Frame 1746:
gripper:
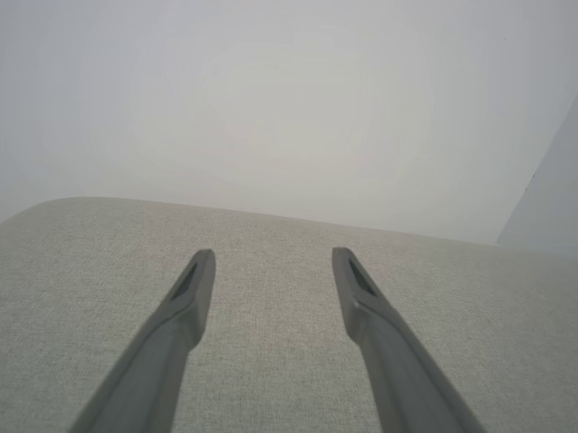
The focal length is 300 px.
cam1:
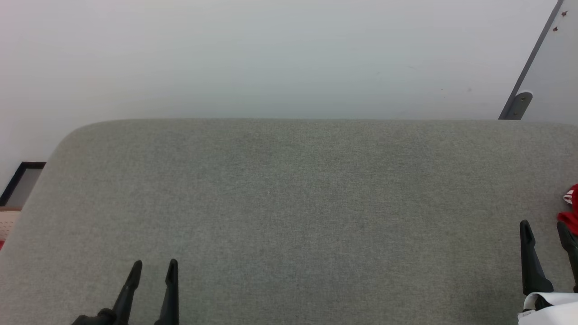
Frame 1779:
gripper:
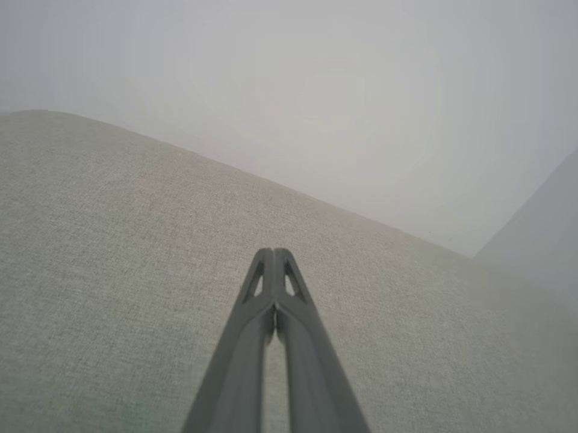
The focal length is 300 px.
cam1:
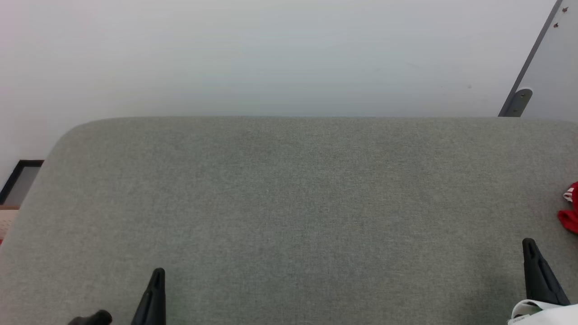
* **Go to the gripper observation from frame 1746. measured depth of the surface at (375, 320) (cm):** 7.4
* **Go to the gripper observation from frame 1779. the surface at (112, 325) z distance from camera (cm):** 19.2
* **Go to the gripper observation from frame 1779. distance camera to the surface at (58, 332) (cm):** 17.5
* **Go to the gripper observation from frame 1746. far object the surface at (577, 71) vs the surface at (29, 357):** surface at (577, 71)
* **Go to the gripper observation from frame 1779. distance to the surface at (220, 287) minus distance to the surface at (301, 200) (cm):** -20.2
